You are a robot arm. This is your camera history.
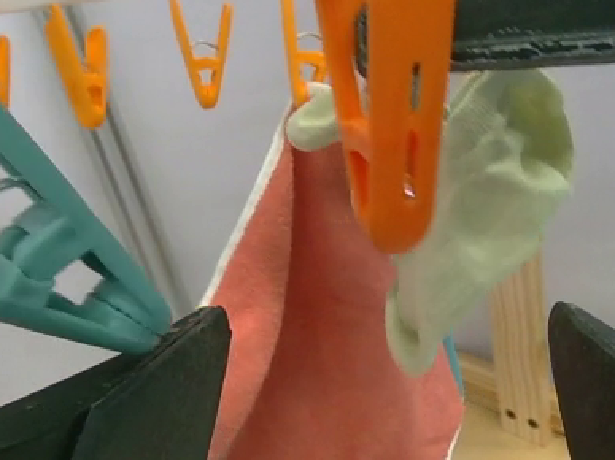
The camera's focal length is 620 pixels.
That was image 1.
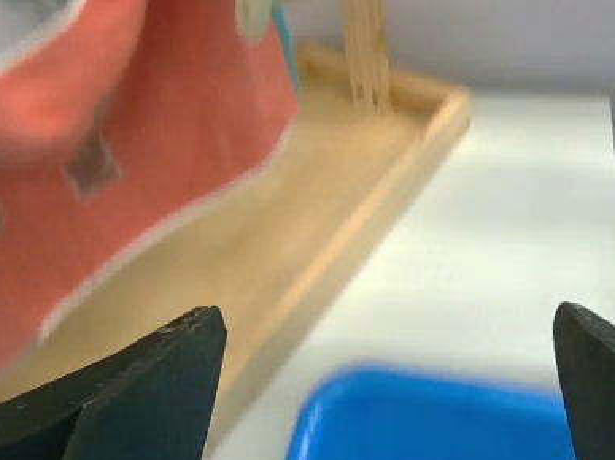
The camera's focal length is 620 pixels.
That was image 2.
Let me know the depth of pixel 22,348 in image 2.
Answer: ~17.3 inches
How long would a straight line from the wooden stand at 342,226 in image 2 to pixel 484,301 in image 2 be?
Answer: ~5.8 inches
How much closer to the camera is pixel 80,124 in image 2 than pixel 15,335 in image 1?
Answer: 7.0 inches
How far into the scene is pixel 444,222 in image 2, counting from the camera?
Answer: ~24.2 inches
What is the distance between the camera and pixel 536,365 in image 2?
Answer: ~19.8 inches
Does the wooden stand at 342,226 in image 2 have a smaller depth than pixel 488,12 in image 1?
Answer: no
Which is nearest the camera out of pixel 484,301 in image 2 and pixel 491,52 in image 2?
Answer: pixel 484,301 in image 2
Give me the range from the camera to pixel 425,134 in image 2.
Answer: ~24.7 inches
